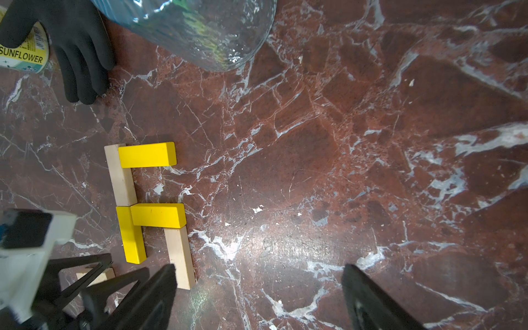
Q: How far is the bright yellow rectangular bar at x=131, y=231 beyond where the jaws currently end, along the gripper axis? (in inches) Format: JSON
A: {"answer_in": 6.1}
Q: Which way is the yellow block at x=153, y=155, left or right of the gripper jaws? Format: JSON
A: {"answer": "left"}
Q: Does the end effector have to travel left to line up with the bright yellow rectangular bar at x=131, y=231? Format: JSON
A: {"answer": true}
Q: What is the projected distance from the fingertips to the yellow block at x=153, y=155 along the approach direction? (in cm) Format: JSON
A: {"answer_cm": 17.1}
